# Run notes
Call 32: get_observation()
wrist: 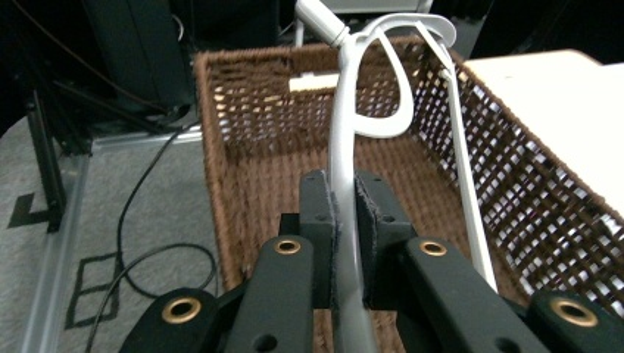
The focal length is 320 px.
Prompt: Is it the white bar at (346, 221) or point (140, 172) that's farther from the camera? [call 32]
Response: Point (140, 172)

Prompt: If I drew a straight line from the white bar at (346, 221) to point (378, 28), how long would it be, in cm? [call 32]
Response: About 17.4 centimeters

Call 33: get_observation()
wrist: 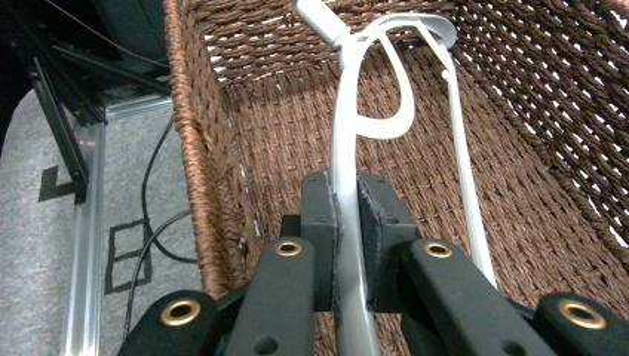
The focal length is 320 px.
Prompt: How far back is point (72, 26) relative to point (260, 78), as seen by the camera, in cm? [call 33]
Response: About 67.4 centimeters

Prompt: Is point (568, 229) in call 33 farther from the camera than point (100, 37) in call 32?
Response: No

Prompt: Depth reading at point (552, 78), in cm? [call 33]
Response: About 24.4 centimeters

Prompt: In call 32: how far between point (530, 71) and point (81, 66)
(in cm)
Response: About 132.6 centimeters

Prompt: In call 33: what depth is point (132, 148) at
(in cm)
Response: About 112.4 centimeters

